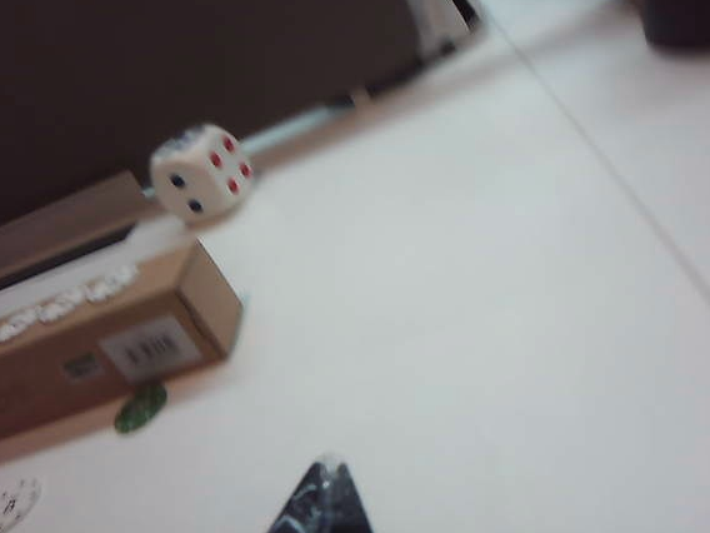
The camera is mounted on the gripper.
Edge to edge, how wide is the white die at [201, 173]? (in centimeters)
10.3 centimeters

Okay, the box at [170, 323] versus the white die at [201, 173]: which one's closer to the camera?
the box

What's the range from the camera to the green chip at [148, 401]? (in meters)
0.398 meters

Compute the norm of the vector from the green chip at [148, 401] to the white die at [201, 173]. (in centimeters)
27.7 centimeters

